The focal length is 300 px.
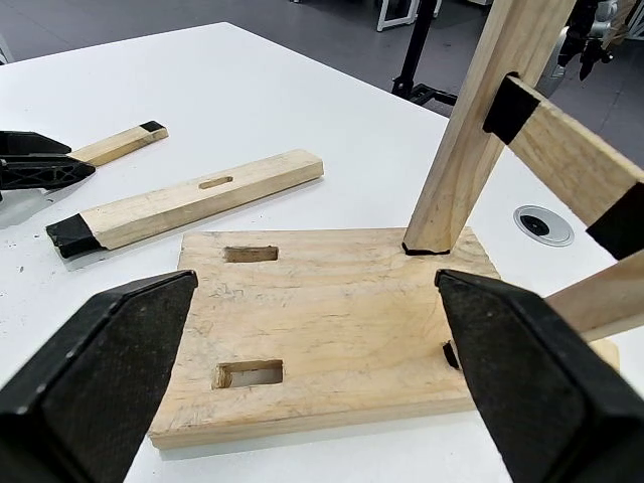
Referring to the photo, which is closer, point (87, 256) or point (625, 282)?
point (625, 282)

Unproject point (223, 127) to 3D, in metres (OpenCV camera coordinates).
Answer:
(-0.115, -0.164, 0.374)

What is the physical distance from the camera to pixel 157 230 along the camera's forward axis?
25.6 centimetres

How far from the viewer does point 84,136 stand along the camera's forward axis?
338 mm

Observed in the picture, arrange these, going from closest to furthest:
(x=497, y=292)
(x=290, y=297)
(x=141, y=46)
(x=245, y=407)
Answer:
(x=497, y=292) < (x=245, y=407) < (x=290, y=297) < (x=141, y=46)

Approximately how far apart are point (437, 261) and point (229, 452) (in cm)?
18.4

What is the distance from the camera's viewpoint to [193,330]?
18.0 centimetres

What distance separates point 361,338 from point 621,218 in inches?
5.08

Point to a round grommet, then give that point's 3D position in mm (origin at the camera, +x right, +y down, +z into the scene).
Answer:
(543,224), at (226, -37, 307)

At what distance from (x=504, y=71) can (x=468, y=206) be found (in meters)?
0.08

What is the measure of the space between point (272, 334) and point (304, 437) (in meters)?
0.06

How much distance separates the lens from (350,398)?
0.17 metres

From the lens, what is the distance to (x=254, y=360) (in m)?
0.17

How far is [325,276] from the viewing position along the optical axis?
8.39 inches

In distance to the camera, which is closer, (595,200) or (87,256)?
(595,200)

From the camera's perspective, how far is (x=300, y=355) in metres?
0.18

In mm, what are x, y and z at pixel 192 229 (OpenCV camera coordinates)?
(-108, -28, 265)

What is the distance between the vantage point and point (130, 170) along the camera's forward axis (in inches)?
12.10
